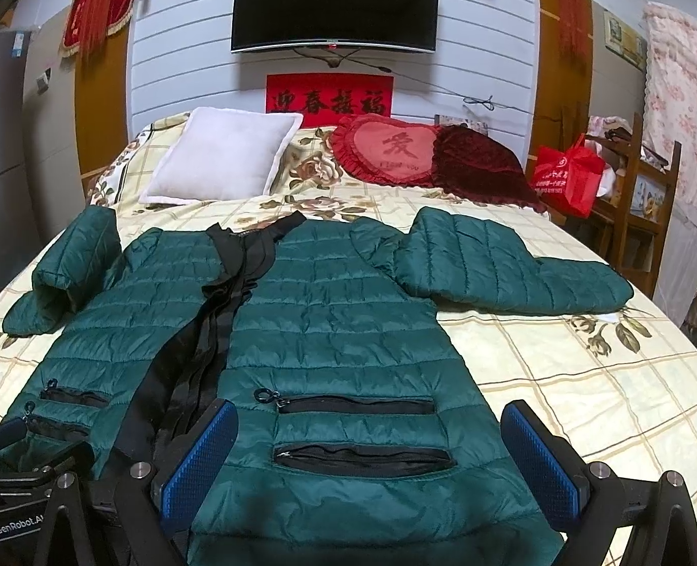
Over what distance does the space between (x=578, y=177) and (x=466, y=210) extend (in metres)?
0.66

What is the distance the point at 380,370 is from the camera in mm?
238

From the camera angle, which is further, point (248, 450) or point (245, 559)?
point (248, 450)

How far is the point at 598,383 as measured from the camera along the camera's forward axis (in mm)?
237

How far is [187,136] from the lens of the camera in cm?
81.7

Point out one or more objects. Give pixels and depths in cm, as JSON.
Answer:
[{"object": "white pillow", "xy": [223, 154], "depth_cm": 80.3}]

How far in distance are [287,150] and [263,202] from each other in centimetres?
41.6

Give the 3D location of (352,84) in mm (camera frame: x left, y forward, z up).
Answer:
(-3, 1052, 780)

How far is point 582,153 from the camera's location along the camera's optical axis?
3.028 feet

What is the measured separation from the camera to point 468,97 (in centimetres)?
107.4

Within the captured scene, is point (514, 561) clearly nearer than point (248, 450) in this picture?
Yes

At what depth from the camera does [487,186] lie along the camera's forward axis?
103.5 centimetres

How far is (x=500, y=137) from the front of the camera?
1157 mm

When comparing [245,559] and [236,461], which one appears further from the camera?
[236,461]

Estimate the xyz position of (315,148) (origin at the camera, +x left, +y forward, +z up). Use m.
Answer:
(0.126, 1.074, 0.497)

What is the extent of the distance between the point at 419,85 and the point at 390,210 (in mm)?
759

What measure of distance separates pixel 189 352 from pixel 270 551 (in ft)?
0.59

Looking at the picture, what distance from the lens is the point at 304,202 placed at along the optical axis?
73.0 centimetres
